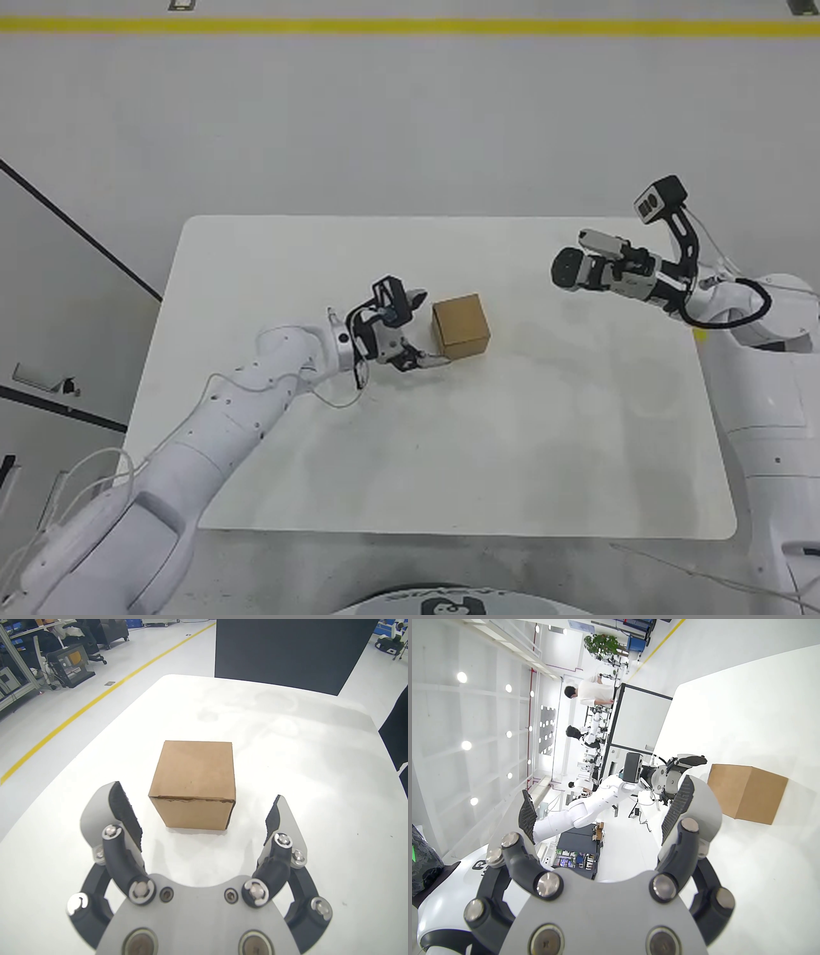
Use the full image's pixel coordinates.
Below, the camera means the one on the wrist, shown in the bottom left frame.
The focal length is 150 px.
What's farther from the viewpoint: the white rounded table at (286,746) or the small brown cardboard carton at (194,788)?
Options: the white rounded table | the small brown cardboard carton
the white rounded table
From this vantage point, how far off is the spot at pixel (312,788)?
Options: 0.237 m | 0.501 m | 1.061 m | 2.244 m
0.237 m
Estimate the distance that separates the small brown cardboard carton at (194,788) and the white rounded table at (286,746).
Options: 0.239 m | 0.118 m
0.239 m
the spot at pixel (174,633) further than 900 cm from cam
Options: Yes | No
No
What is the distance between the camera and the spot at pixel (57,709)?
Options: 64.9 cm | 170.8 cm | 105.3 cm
170.8 cm
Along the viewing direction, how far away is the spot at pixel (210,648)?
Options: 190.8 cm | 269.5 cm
269.5 cm
